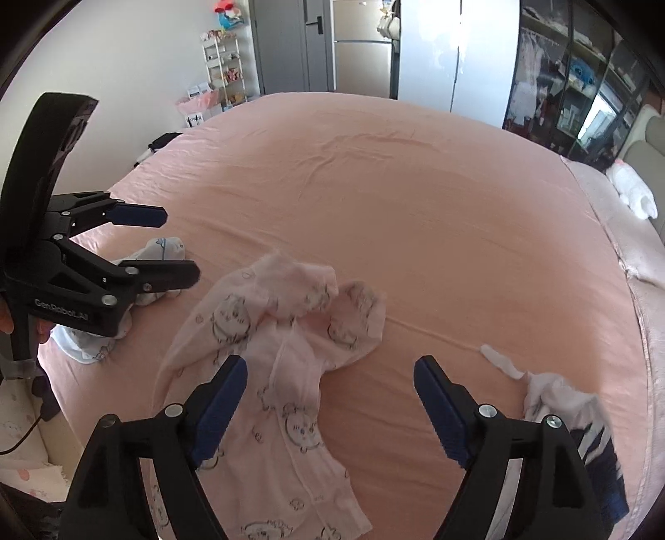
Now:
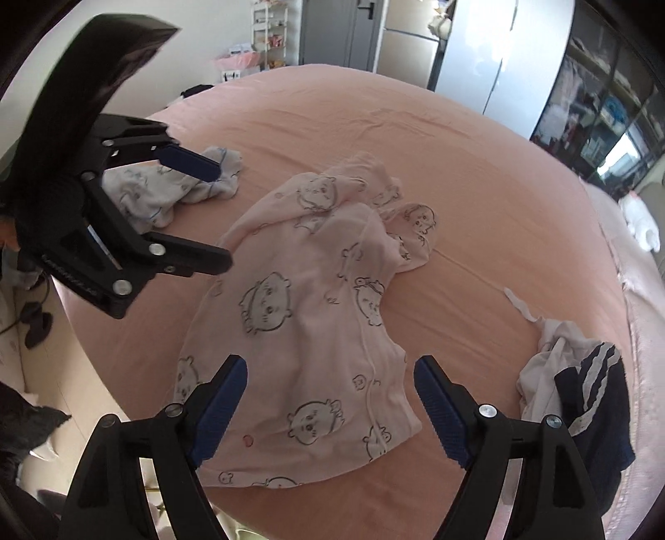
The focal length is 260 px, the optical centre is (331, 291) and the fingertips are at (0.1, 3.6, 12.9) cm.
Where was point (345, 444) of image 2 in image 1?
out of view
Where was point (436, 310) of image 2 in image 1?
[394, 399]
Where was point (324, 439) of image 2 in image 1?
[280, 539]
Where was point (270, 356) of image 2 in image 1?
[214, 487]
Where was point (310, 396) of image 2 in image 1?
[252, 519]
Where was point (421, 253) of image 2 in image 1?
[370, 336]
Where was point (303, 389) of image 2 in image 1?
[245, 514]
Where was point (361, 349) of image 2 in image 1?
[294, 477]
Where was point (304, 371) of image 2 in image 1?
[242, 502]
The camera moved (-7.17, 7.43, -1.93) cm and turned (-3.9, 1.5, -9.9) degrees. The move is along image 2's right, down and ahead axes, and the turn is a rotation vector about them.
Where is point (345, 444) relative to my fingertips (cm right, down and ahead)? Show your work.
Same point in image 1: out of view, so can't triangulate
Depth: about 16.6 cm
Right of the camera: about 1.0 cm
Down from the camera: about 11.2 cm
From the fingertips = (right, down, depth) - fingertips = (1.0, 11.2, 16.6) - (0.1, 3.6, 12.9) = (0.9, 7.6, 3.7) cm
Between the fingers? no
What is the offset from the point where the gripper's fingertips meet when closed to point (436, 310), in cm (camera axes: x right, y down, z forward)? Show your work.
Same point in image 1: (394, 399)
Lens distortion: too large to triangulate
Depth: about 25.1 cm
Right of the camera: about 10.8 cm
Down from the camera: about 2.0 cm
From the fingertips = (right, down, depth) - fingertips = (10.8, 2.0, 25.1) - (0.1, 3.6, 12.9) = (10.7, -1.6, 12.2) cm
Between the fingers? no
